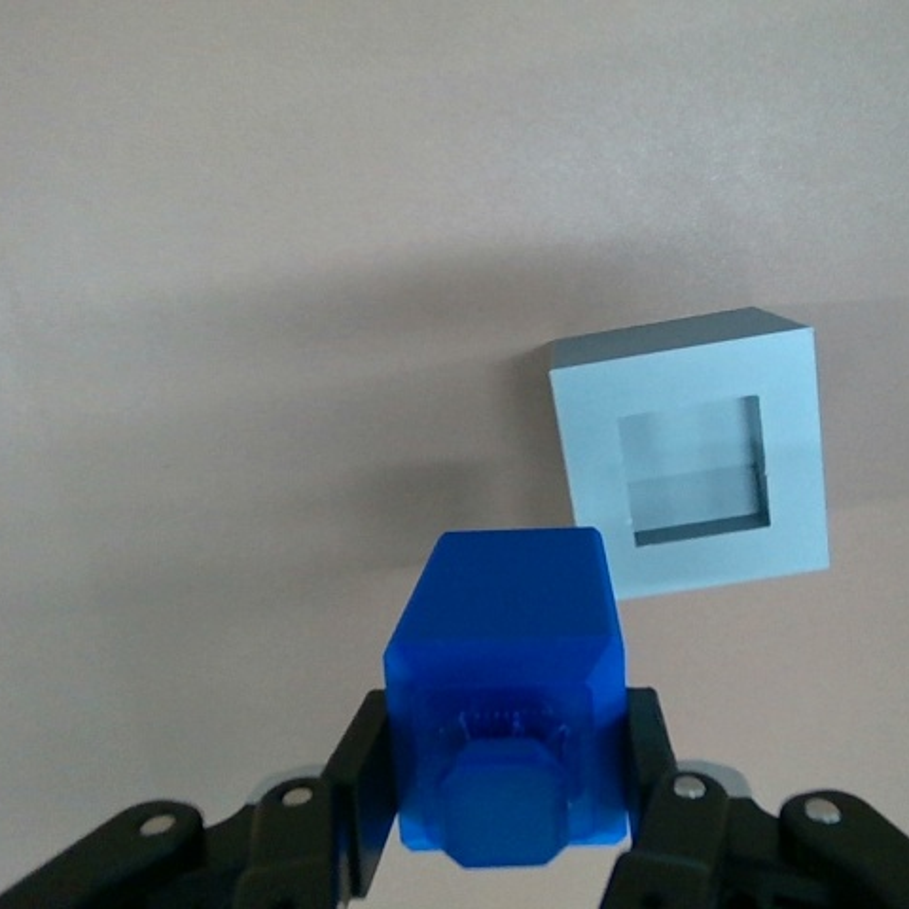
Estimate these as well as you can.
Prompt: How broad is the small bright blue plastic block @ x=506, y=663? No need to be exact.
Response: approximately 5 cm

